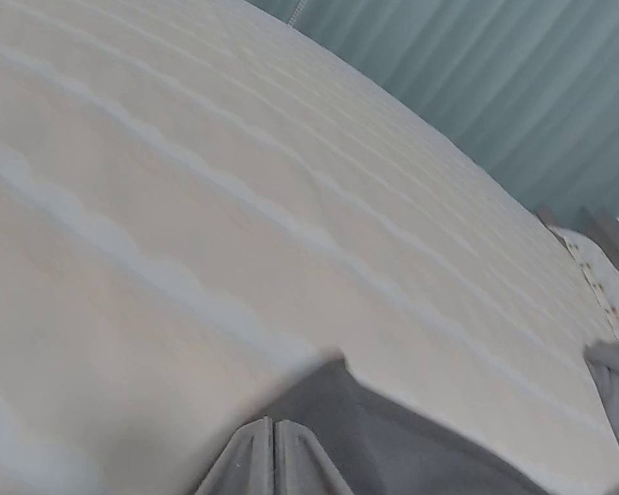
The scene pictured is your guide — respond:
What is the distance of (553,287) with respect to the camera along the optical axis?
52.4 cm

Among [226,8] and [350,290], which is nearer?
[350,290]

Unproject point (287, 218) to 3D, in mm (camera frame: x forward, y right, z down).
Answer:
(186, -12, -16)

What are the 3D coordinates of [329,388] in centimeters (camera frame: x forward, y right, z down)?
(11.9, 0.8, 5.2)

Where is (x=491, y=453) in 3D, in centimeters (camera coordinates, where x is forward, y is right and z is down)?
(14.1, 9.3, 10.0)

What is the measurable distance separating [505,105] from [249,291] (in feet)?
4.601

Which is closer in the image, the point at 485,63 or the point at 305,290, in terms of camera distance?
the point at 305,290

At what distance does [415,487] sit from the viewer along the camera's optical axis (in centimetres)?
10.7

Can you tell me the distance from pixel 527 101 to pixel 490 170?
0.315 metres

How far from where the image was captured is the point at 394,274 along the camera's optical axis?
0.704 feet

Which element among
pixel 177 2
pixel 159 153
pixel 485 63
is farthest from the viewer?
pixel 485 63

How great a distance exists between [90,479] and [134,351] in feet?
0.130

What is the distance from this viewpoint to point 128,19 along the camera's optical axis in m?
0.275

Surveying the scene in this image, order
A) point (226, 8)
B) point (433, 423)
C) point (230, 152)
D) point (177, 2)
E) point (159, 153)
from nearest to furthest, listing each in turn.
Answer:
point (433, 423) → point (159, 153) → point (230, 152) → point (177, 2) → point (226, 8)

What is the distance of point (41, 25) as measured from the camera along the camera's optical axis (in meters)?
0.183

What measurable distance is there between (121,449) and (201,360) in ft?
0.126

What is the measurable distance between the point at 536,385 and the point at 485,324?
7.4 centimetres

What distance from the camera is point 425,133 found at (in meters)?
0.761

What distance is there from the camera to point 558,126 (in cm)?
115.4

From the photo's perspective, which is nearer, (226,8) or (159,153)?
(159,153)

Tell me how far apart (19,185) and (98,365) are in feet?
0.260

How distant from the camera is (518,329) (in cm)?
28.8

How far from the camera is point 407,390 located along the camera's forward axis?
14.9cm
